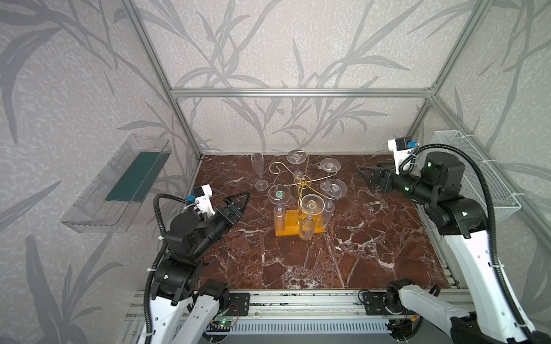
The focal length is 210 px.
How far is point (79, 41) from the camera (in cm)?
57.1
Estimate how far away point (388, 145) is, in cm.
54.7
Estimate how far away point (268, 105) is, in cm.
104.0
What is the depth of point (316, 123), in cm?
112.5
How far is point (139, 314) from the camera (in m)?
0.736
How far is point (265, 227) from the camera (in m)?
0.947
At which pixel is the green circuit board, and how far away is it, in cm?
(223, 323), 71.5 cm
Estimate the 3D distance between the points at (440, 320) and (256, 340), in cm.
54.2
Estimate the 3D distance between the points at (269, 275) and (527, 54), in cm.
108.9
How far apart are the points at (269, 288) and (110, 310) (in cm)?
51.1
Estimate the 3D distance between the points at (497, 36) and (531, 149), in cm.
39.5
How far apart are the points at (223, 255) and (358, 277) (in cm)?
54.2
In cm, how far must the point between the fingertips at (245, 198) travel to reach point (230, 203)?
9.3
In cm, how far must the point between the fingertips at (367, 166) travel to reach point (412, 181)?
14.5
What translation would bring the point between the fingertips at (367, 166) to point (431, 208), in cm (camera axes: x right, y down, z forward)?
6.2, 9.3, -19.3
